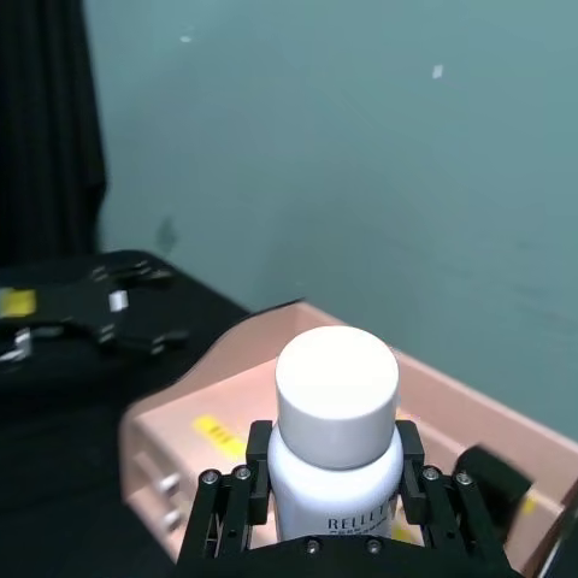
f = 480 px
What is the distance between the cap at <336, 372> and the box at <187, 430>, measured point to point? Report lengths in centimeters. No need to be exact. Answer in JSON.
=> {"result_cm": 26}
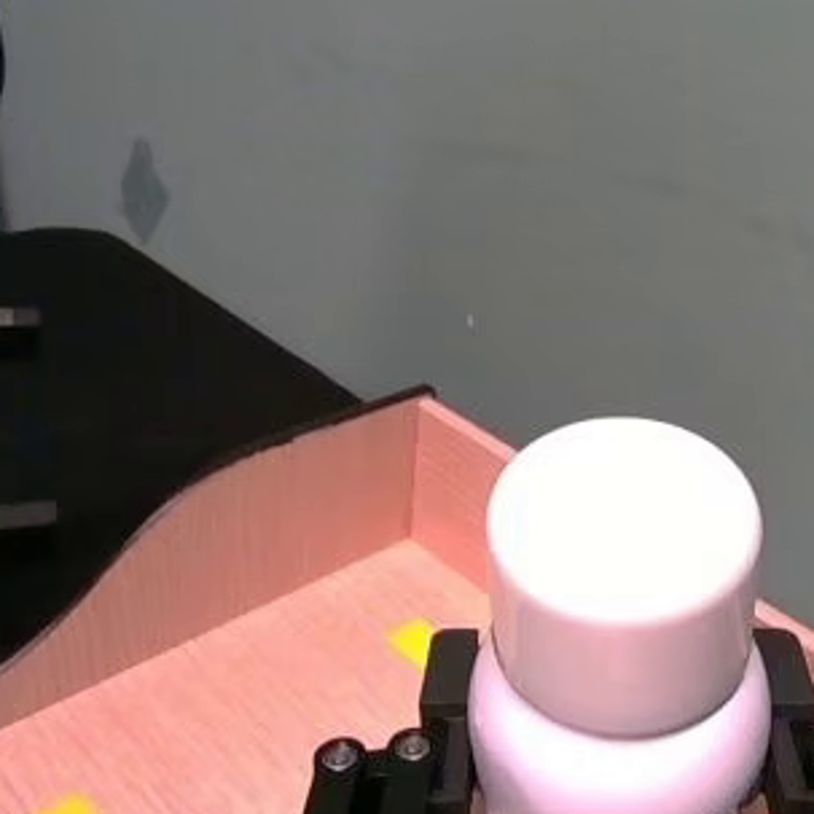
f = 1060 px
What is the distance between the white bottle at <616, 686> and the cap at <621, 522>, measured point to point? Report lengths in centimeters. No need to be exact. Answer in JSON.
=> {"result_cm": 2}
